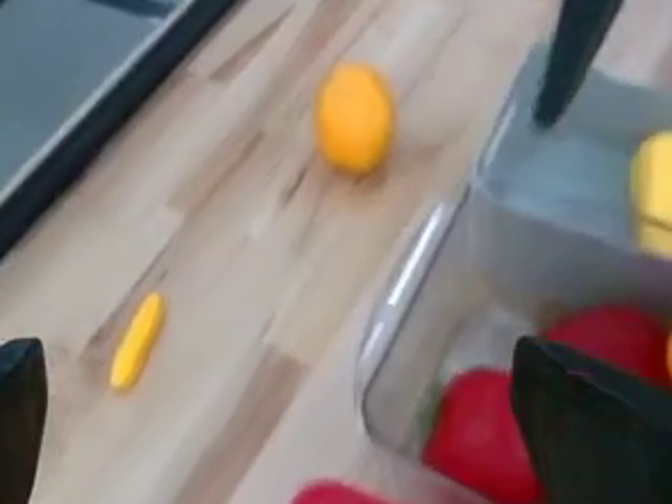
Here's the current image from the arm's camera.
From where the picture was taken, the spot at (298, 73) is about 57.5 cm away.
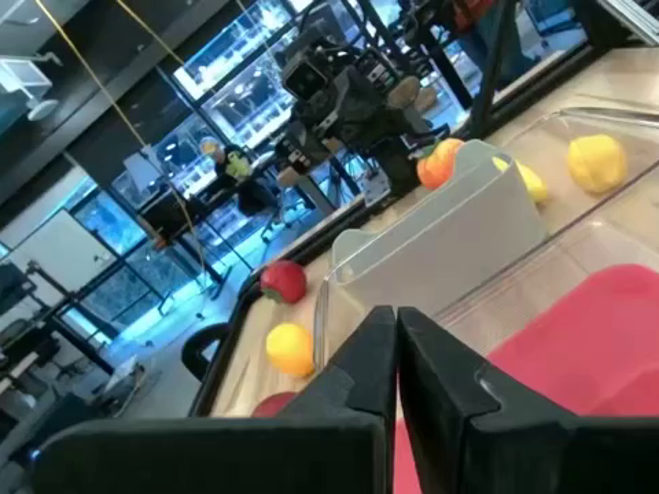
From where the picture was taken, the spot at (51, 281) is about 394.9 cm away.
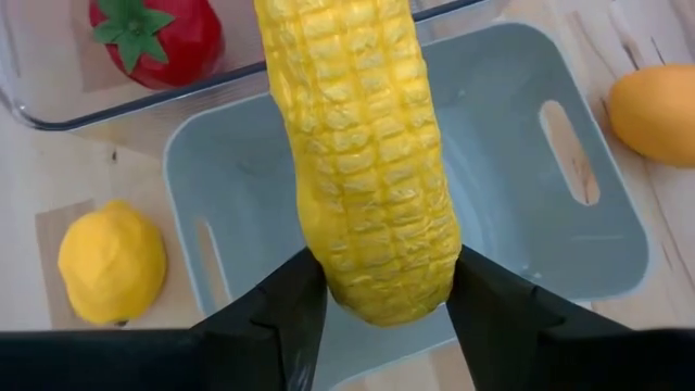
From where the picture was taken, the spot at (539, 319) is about 6.1 cm away.
